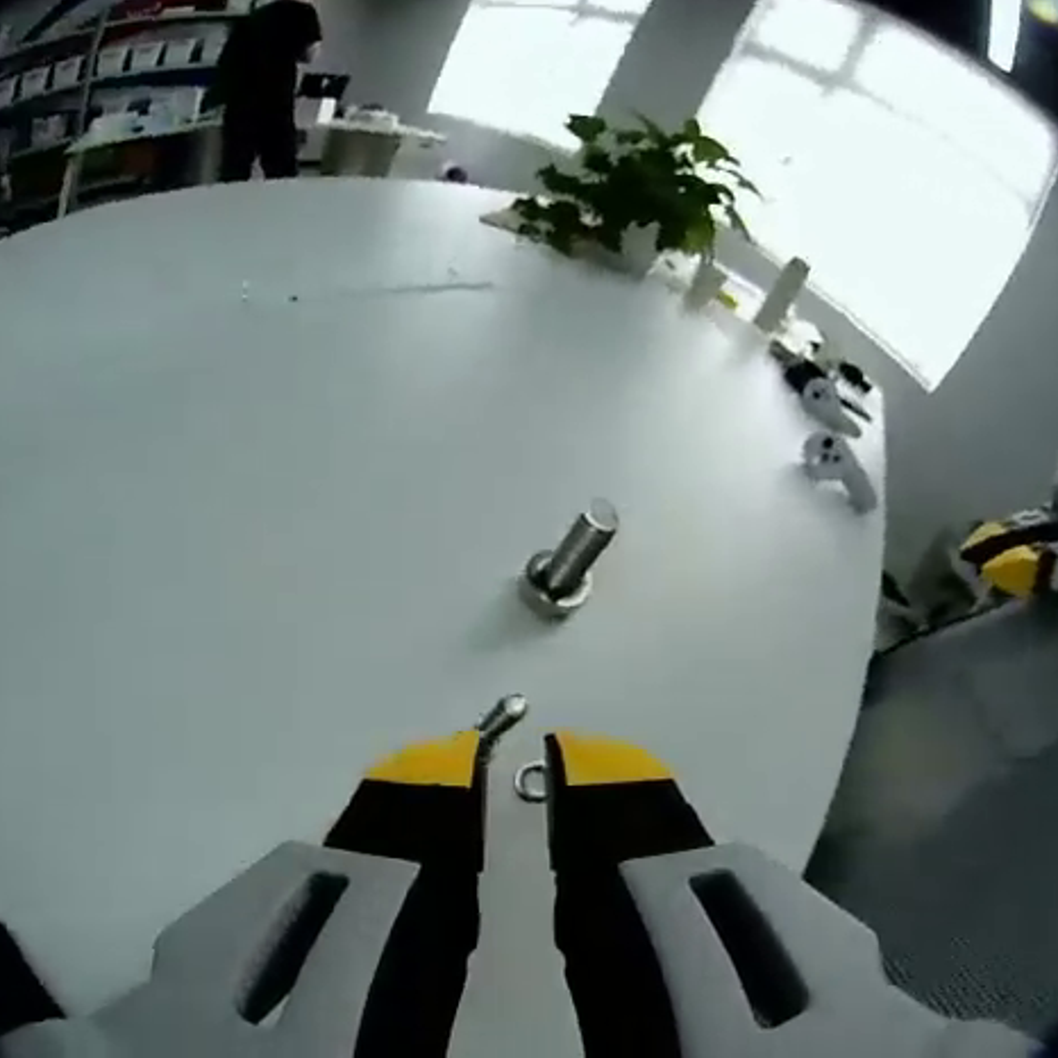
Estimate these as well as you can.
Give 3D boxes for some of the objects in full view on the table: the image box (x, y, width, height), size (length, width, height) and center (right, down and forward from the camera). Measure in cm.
1. metal bolt: [520, 499, 100, 119], [3.8, 2.6, 6.7], [2.1, 1.9, 24.0] cm

